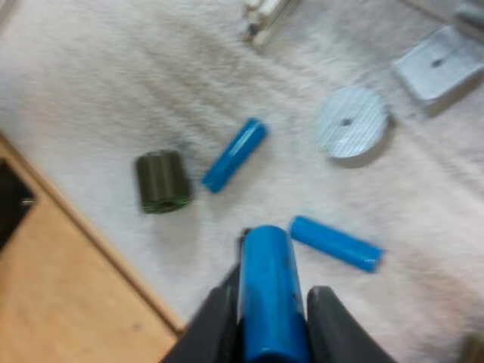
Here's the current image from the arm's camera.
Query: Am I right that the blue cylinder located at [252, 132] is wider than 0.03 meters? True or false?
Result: False
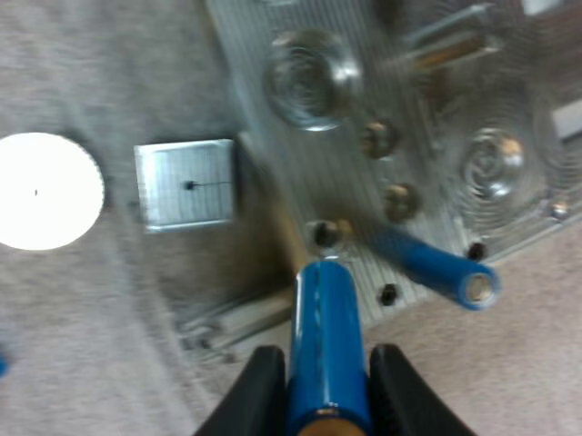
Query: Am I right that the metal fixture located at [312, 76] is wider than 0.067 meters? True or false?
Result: False
